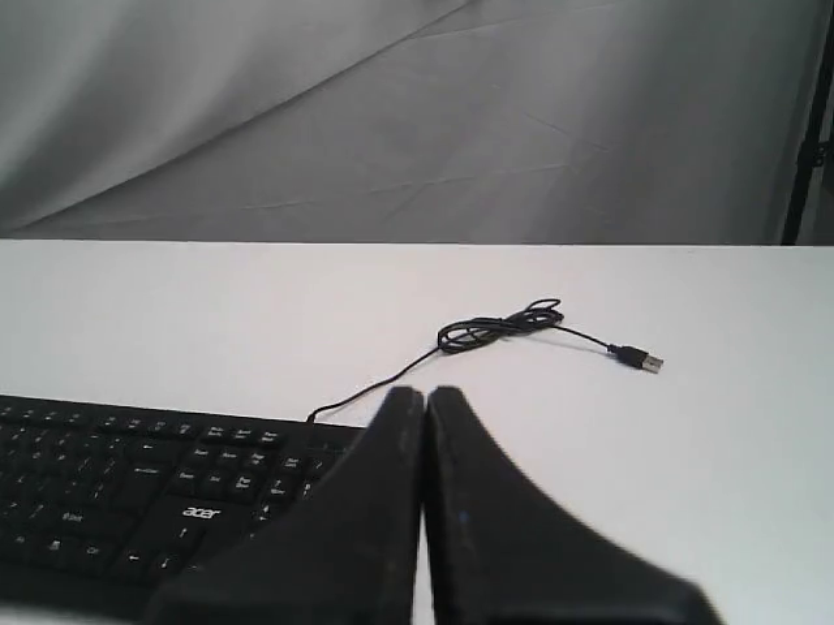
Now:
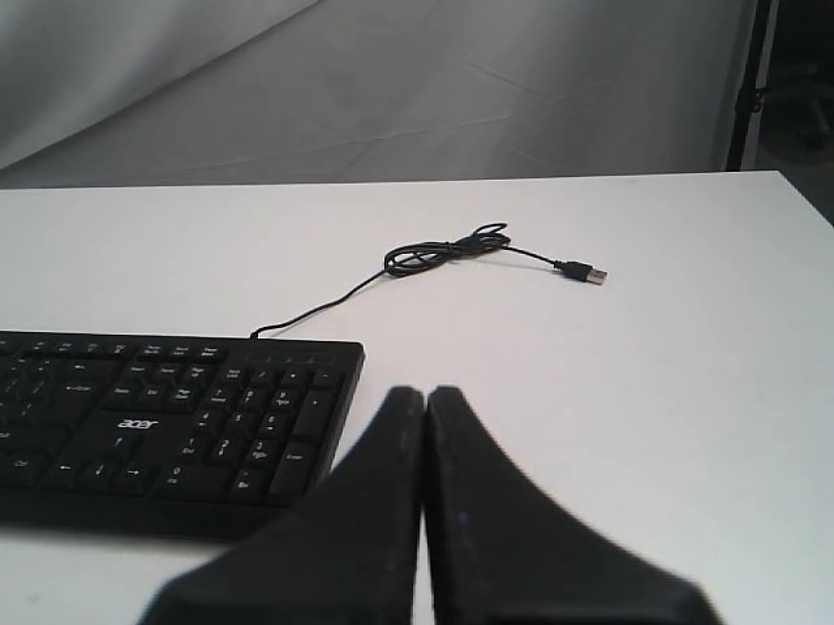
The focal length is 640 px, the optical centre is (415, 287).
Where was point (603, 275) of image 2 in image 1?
[660, 363]
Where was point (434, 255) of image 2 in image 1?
[487, 332]
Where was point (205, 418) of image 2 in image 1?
[265, 511]
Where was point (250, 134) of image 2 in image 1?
[306, 177]
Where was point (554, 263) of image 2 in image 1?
[608, 347]
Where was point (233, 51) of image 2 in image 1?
[294, 99]
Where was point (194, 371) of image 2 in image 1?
[255, 458]
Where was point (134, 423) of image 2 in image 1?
[198, 512]
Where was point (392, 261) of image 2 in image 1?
[446, 337]
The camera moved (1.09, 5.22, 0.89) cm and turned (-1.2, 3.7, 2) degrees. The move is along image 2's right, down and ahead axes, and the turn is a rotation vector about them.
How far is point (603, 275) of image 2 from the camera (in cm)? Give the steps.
Match in image 1: (660, 363)
Lens distortion: small
With the camera's turn undone = (660, 363) rotated by (1.2, -3.7, -2) degrees = (615, 340)
Disparity in y = 340 - 275 = 65 px
Pixels from centre = 340 - 287 = 53 px
Depth = (focal length * move down - pixels from centre * move ahead) / disparity = (640 * 5.22 - 53 * 0.89) / 65 = (3340.8 - 47.17) / 65 = 3293.63 / 65 = 50.7 cm
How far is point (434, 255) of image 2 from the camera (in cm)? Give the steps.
Match in image 1: (487, 332)
Lens distortion: small
With the camera's turn undone = (487, 332) rotated by (1.2, -3.7, -2) degrees = (447, 317)
Disparity in y = 317 - 255 = 62 px
Pixels from centre = 317 - 287 = 30 px
Depth = (focal length * move down - pixels from centre * move ahead) / disparity = (640 * 5.22 - 30 * 0.89) / 62 = (3340.8 - 26.7) / 62 = 3314.1 / 62 = 53.5 cm
